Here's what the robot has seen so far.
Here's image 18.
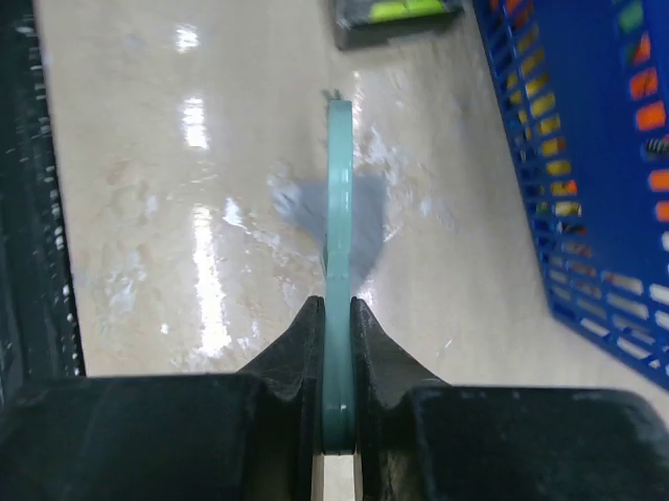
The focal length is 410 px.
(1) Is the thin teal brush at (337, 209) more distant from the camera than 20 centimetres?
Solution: No.
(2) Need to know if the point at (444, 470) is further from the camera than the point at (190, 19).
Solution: No.
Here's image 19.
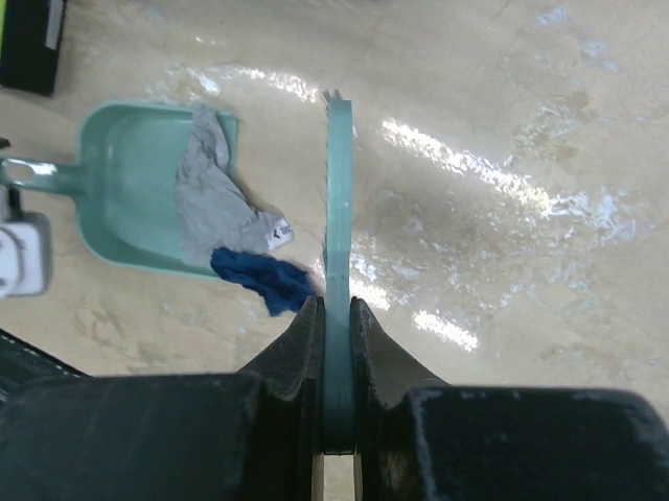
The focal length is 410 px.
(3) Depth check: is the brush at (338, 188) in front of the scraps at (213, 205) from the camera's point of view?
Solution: Yes.
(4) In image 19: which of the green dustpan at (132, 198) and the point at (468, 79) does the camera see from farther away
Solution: The green dustpan at (132, 198).
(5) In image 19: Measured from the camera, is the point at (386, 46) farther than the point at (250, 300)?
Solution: No.
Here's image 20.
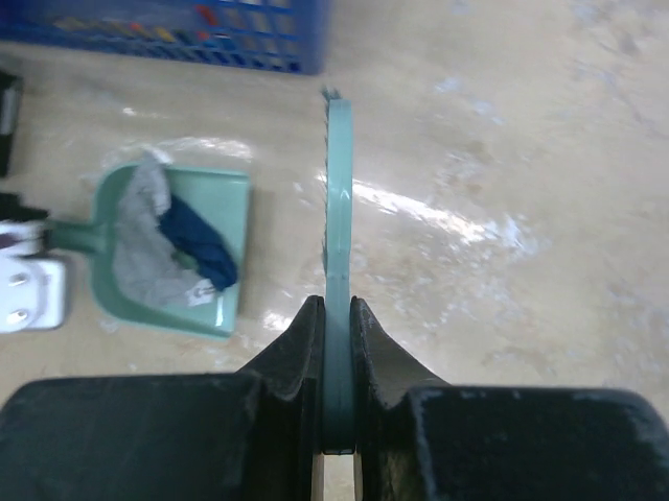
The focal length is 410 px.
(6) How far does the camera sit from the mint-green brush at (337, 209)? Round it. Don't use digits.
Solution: Sixteen centimetres.
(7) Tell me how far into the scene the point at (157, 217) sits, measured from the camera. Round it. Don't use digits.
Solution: Thirty-seven centimetres.
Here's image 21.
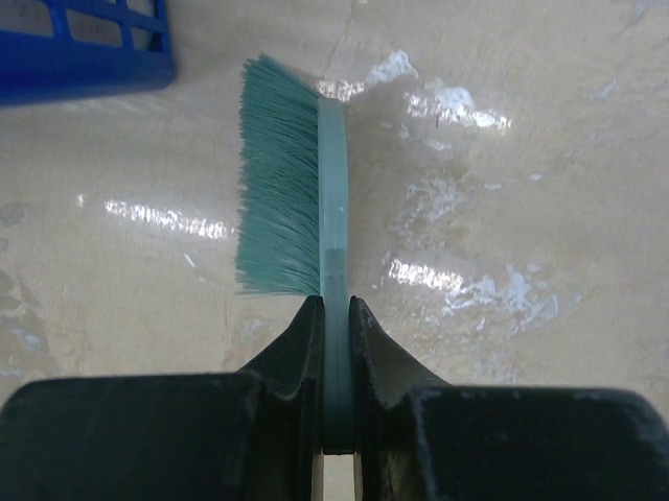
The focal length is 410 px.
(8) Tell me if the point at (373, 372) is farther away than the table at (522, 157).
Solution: No.
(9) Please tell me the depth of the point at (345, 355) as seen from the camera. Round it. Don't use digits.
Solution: Eleven centimetres.
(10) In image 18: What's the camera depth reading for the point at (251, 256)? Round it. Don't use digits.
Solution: Thirty-six centimetres.
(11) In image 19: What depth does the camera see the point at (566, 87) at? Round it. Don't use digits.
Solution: Thirty centimetres.
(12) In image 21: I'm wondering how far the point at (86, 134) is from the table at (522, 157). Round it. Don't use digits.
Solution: Twenty-four centimetres.
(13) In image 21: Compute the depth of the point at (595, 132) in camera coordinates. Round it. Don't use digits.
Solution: Twenty-one centimetres.
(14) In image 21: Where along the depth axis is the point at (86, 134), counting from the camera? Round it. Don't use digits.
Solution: Twenty-three centimetres.
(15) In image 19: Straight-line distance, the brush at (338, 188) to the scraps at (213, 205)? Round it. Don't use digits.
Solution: Twenty-three centimetres.
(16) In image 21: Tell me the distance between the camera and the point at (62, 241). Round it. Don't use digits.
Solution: Twenty-six centimetres.
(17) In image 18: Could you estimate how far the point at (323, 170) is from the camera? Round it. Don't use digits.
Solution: Thirty-six centimetres.
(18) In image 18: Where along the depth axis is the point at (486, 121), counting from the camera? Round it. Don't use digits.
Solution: Thirty-six centimetres.
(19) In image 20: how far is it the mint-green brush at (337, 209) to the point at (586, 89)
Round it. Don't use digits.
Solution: Thirty-three centimetres.
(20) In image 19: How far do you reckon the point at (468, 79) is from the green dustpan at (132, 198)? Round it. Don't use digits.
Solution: Thirty centimetres.
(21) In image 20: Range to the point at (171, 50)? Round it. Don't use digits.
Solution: Thirty-four centimetres.
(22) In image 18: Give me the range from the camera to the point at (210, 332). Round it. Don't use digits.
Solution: Thirty-six centimetres.
